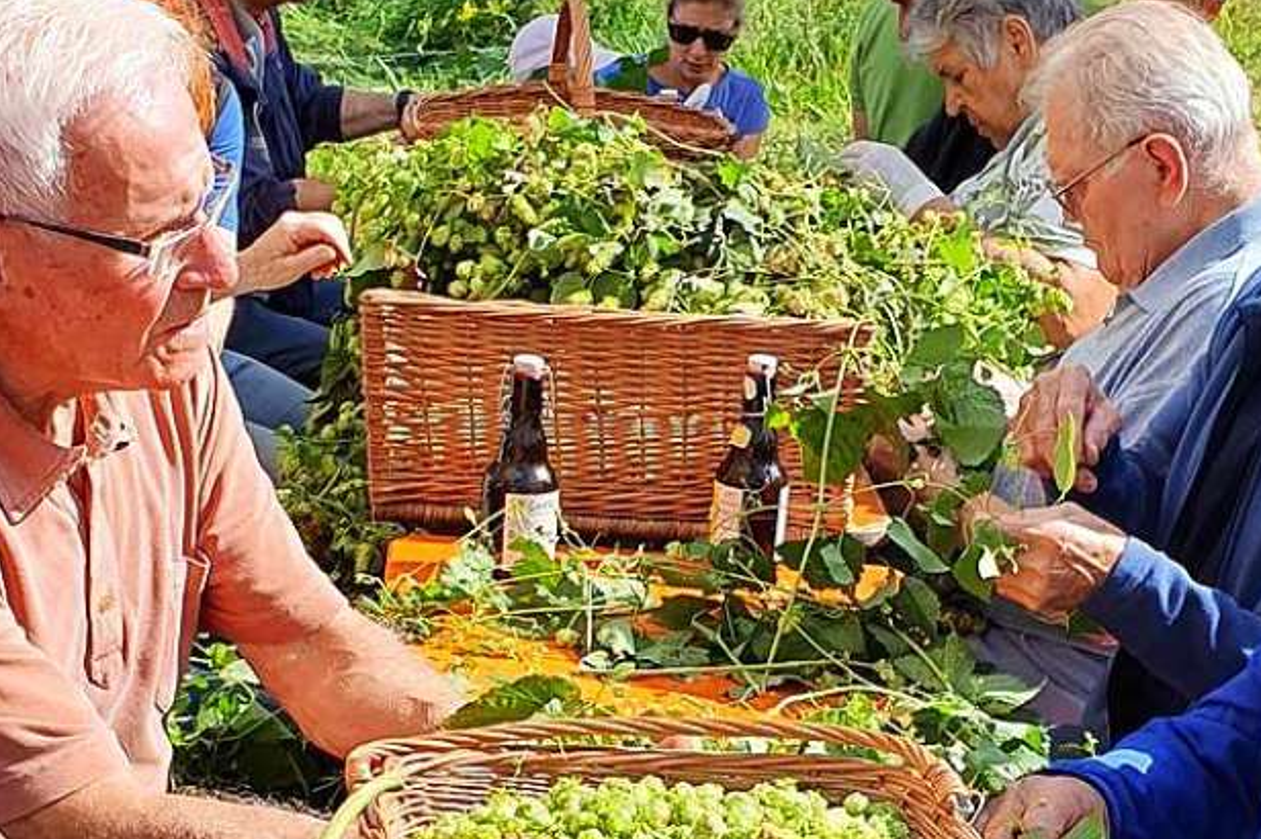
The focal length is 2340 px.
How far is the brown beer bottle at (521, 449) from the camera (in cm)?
324.8
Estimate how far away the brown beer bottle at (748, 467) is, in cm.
331.6
